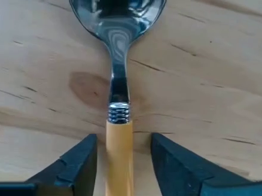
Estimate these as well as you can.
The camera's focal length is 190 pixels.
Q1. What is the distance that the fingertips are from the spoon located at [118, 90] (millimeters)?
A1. 35

